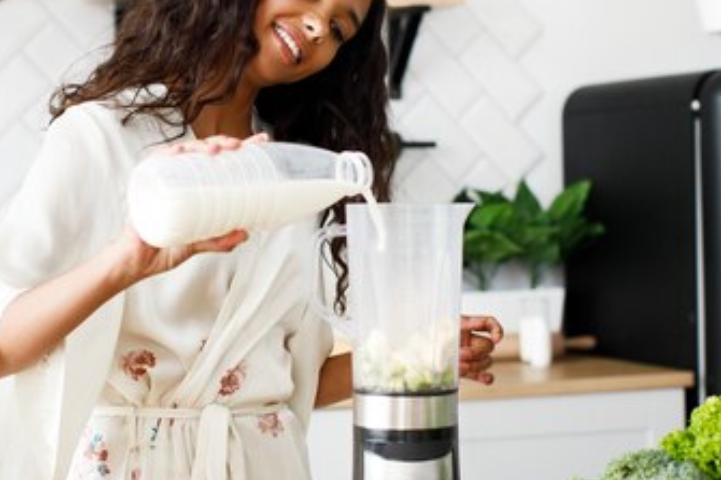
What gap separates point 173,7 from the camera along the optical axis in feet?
7.81

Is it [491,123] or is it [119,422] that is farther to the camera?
[491,123]

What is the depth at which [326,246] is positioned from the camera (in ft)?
8.54

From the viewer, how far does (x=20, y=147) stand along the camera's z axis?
378 cm

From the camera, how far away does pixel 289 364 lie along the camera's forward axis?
7.62 feet

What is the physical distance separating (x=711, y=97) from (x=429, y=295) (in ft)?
6.92

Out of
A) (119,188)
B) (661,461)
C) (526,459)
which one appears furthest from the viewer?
(526,459)

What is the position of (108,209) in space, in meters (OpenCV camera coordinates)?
(-0.31, -0.04, 2.17)

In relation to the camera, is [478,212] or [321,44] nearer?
[321,44]

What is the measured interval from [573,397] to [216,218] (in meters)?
2.10

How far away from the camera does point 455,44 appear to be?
165 inches

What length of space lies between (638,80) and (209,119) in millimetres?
1862

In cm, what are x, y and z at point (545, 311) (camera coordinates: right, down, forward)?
(41, 16, 403)

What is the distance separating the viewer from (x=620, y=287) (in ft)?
13.3

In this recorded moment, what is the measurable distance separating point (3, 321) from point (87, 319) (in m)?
0.12

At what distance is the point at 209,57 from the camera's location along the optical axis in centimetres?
231

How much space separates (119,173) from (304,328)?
0.34 metres

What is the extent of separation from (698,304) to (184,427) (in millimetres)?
1836

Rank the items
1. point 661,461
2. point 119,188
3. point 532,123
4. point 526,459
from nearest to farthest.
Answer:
point 661,461
point 119,188
point 526,459
point 532,123

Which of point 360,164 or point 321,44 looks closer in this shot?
point 360,164

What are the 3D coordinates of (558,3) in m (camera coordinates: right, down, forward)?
(0.47, -0.56, 4.29)

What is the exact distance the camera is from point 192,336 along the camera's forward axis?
7.26 feet

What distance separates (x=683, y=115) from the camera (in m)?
3.83
